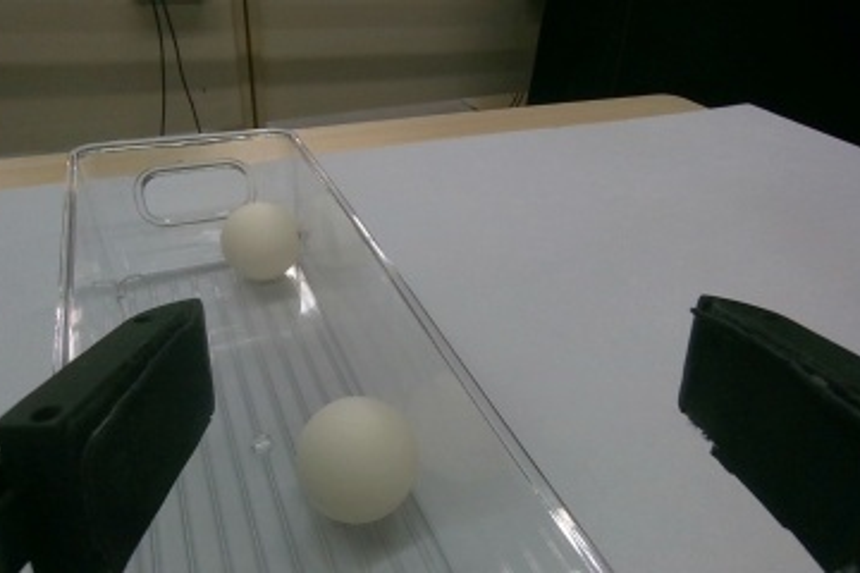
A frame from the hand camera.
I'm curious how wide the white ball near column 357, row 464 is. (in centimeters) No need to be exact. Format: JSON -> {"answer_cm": 4}
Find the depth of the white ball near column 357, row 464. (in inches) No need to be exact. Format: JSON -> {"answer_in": 6}
